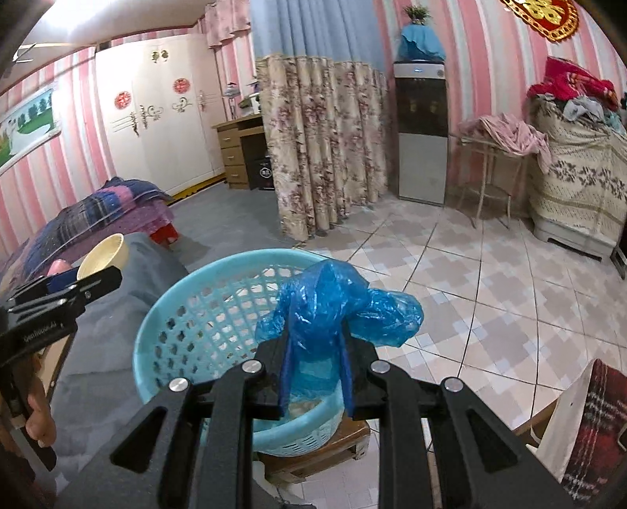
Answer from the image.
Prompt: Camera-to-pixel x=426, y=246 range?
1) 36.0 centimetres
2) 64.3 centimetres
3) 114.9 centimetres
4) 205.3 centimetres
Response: 3

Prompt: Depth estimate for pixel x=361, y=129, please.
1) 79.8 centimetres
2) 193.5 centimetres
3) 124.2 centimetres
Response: 3

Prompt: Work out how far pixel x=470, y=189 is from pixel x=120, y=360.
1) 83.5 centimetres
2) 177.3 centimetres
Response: 2

